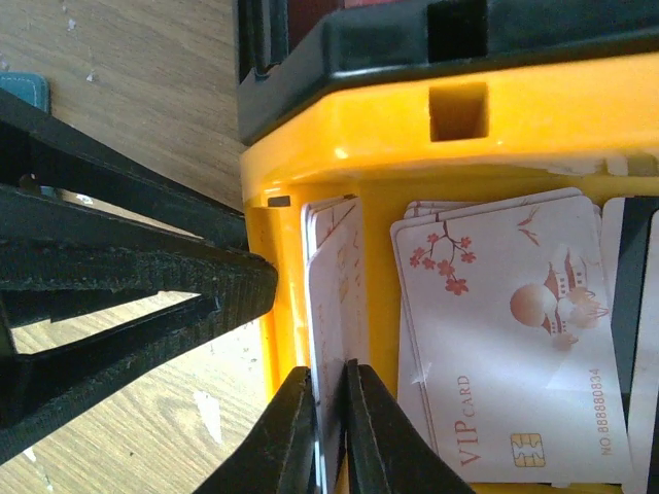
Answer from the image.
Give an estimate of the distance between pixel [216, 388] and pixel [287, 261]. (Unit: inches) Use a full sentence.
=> The distance of pixel [216, 388] from pixel [287, 261] is about 3.6 in.
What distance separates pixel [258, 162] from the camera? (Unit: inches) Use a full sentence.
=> From the lens, pixel [258, 162] is about 3.5 in away.
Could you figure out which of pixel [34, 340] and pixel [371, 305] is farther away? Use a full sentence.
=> Measured from the camera, the farther of pixel [34, 340] and pixel [371, 305] is pixel [34, 340].
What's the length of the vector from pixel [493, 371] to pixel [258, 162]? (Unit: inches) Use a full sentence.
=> The direct distance between pixel [493, 371] and pixel [258, 162] works out to 3.7 in.
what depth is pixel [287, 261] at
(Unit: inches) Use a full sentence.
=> The camera sees pixel [287, 261] at a depth of 3.8 in.
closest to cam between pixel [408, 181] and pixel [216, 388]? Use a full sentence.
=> Looking at pixel [408, 181] and pixel [216, 388], the camera sits closer to pixel [408, 181].
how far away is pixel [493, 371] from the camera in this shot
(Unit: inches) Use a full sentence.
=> Pixel [493, 371] sits 4.9 in from the camera.
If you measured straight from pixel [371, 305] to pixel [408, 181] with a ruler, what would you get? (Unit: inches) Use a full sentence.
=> The segment joining pixel [371, 305] and pixel [408, 181] has a length of 1.6 in.
